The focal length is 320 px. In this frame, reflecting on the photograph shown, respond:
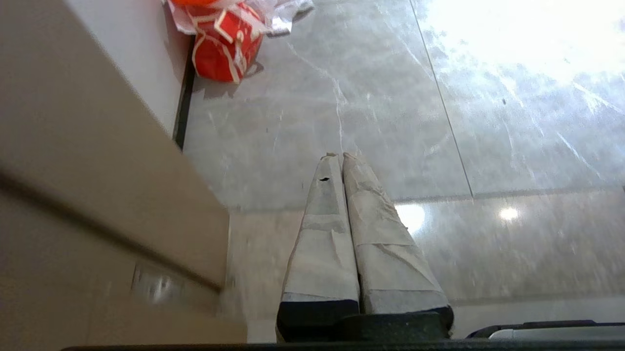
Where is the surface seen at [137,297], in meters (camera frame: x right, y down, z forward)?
(-0.182, 0.121, 0.332)

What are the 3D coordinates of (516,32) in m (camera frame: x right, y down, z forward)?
(0.688, -0.501, 1.064)

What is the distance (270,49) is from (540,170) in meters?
0.886

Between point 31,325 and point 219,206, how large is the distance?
20.60 inches

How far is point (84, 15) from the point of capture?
0.549m

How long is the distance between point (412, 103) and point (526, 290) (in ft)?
1.828

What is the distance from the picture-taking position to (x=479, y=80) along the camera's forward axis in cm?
97.3

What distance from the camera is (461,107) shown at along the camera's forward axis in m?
0.927

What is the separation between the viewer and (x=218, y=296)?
2.264 ft

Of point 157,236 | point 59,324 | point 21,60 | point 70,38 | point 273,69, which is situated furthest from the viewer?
point 273,69

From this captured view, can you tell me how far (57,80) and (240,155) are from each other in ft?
1.986

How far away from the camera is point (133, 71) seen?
694 millimetres

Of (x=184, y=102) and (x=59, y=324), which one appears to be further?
(x=184, y=102)

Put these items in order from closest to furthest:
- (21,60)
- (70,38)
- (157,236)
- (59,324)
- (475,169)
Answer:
(59,324), (21,60), (70,38), (157,236), (475,169)

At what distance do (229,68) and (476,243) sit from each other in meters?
0.833

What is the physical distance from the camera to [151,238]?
39.3 centimetres

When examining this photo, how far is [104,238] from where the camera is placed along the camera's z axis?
0.982 ft

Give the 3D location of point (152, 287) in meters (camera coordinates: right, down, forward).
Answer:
(-0.184, 0.123, 0.367)

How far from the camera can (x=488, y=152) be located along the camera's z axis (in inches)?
33.48

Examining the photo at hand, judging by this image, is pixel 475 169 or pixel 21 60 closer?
pixel 21 60

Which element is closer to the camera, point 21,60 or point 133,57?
point 21,60

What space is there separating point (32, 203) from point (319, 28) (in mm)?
1081

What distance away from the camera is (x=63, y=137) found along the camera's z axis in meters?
0.272
